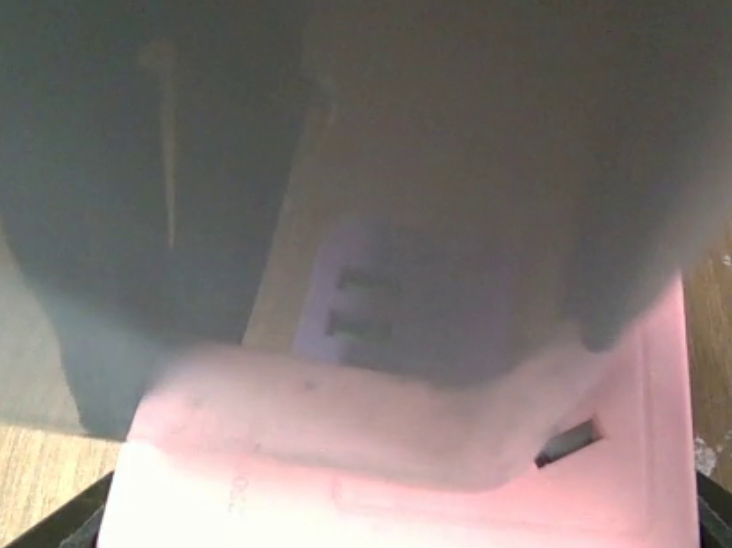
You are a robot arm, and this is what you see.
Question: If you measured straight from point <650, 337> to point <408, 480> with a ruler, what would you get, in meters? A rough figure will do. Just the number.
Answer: 0.03

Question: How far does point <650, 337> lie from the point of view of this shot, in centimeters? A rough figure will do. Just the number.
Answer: 7

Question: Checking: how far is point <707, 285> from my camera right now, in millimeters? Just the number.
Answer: 173

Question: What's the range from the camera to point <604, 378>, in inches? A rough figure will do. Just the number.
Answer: 3

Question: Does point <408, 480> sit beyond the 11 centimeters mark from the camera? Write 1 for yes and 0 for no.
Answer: 0

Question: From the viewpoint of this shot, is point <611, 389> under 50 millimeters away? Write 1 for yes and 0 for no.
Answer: 0

